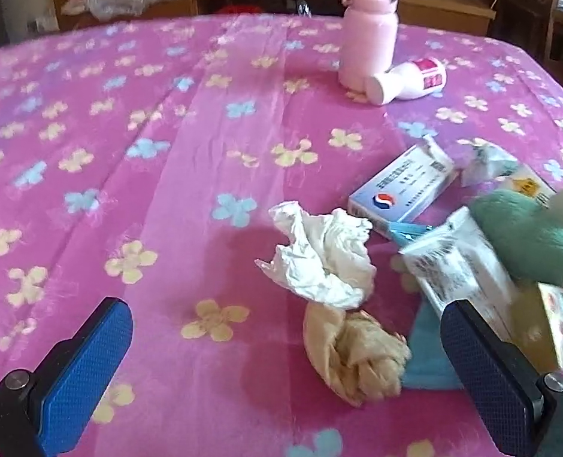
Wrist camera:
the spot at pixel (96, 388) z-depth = 8 cm.
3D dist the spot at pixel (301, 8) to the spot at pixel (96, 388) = 156 cm.
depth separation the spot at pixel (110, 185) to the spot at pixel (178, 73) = 17 cm.
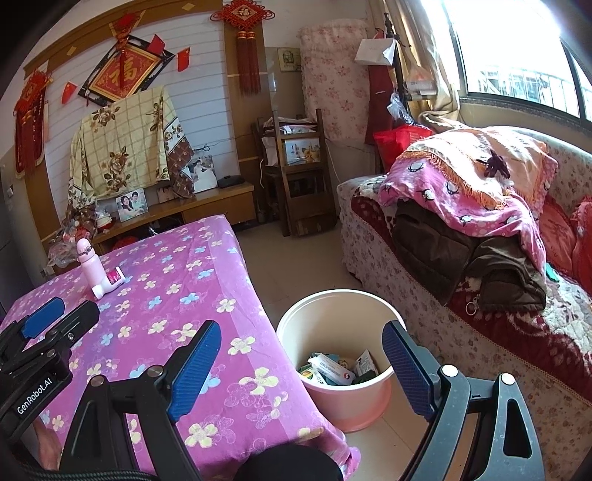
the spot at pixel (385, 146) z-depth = 94 cm.
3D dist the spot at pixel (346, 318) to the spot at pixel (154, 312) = 46 cm.
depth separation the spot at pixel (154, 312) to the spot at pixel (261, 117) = 122 cm.
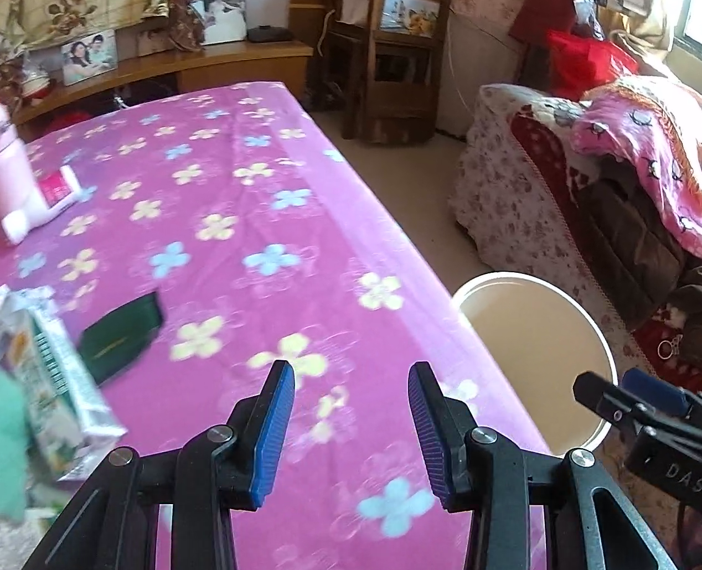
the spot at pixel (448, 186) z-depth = 126 cm.
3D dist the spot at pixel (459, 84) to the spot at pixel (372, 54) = 49 cm.
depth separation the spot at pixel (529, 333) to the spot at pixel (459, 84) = 86 cm.
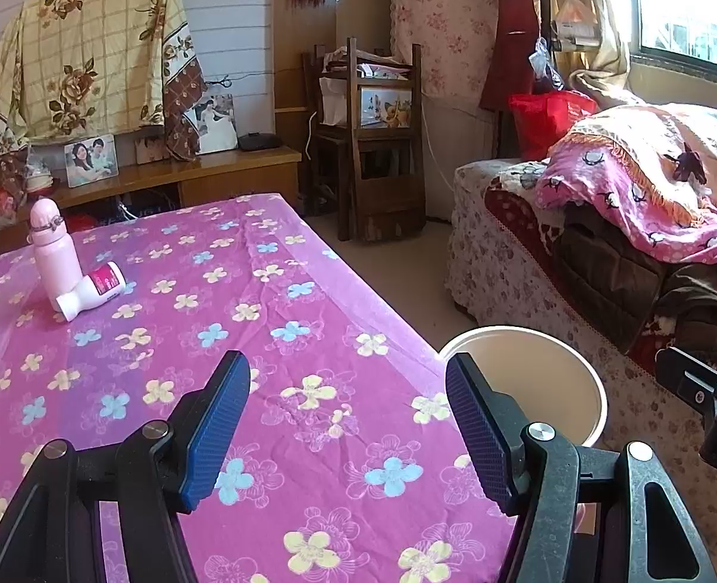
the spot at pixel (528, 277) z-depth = 86 cm.
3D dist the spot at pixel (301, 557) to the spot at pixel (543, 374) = 51 cm.
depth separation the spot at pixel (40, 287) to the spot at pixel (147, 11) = 55 cm.
